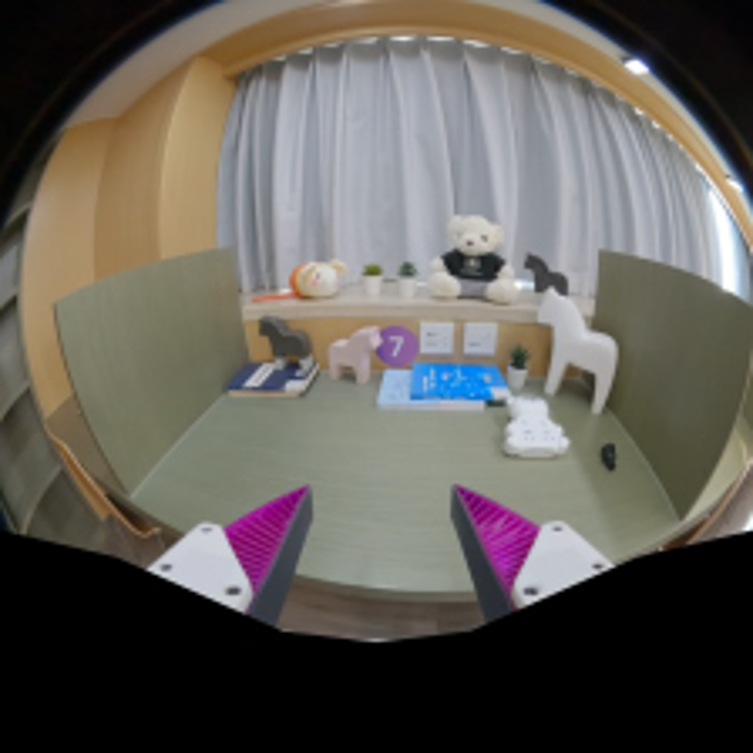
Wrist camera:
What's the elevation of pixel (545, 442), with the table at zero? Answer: About 3.4 cm
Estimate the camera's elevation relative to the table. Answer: About 36.2 cm
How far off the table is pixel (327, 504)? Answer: About 0.0 cm
